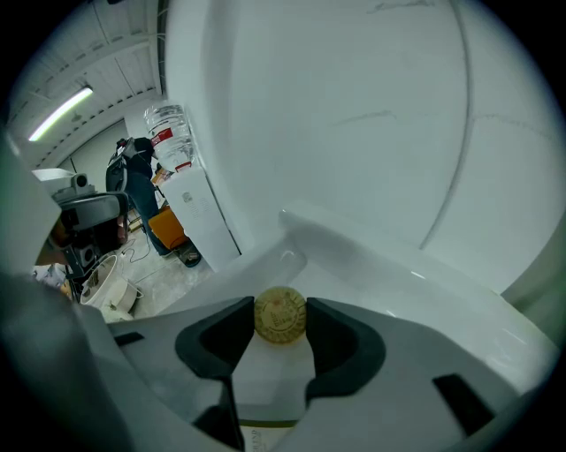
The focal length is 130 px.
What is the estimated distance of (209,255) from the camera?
96.9 centimetres

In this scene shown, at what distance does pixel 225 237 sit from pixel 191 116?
81.7 cm

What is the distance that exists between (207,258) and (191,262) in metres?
0.34

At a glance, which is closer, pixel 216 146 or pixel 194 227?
pixel 216 146

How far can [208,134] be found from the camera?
0.39 meters

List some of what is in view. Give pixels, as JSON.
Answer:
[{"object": "round gold cap", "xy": [279, 315]}, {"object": "person", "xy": [133, 168]}, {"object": "water dispenser", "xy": [172, 149]}]

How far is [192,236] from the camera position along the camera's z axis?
82.0cm

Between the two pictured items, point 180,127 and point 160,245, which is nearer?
point 180,127

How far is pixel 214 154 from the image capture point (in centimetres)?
42.8

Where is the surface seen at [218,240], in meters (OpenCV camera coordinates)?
(-0.490, 0.101, 0.964)

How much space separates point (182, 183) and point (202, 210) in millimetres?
216

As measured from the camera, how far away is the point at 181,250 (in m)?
1.14

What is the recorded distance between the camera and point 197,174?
2.223ft

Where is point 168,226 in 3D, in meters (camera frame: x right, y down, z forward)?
(-1.075, -0.010, 1.031)

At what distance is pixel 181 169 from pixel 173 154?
0.315 feet

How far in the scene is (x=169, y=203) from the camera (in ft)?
2.09

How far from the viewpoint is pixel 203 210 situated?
0.79 meters
